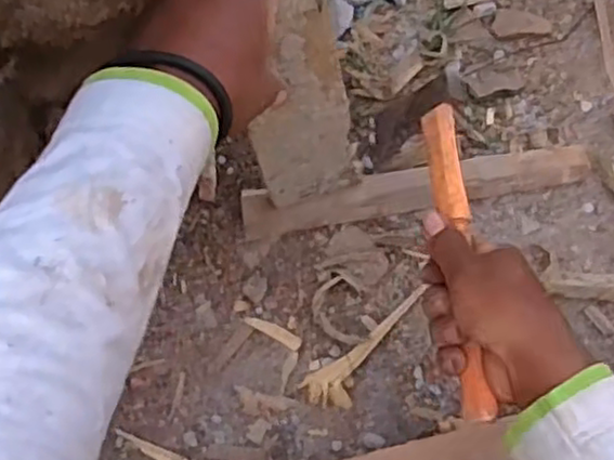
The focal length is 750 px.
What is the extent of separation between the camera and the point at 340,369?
2.093 feet

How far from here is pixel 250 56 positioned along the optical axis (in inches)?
15.56

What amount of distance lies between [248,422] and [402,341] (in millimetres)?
149

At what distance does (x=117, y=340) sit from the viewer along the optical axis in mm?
294

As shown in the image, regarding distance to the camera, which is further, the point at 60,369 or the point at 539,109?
the point at 539,109

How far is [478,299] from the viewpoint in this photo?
46.2 centimetres

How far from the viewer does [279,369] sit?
650mm

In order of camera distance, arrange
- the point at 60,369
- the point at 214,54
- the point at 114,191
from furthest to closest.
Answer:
the point at 214,54, the point at 114,191, the point at 60,369

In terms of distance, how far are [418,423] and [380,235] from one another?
166mm

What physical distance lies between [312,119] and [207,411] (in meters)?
0.279

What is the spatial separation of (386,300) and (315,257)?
0.073m

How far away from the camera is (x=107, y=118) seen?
0.324m

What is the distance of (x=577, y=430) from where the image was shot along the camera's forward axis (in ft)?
1.298

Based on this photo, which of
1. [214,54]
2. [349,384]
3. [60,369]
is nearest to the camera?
[60,369]

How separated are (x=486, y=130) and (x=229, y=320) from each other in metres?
0.292

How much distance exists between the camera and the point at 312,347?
651 millimetres

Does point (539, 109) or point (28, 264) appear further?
point (539, 109)

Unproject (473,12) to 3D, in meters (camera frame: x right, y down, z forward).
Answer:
(0.161, -0.210, 0.721)

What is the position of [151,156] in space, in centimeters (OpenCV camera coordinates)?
(-6.6, -3.1, 31.9)

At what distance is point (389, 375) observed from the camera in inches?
25.59

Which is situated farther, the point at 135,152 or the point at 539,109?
the point at 539,109

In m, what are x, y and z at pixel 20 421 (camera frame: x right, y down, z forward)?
(-0.092, 0.061, 0.244)

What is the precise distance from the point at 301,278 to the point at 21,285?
0.404 m
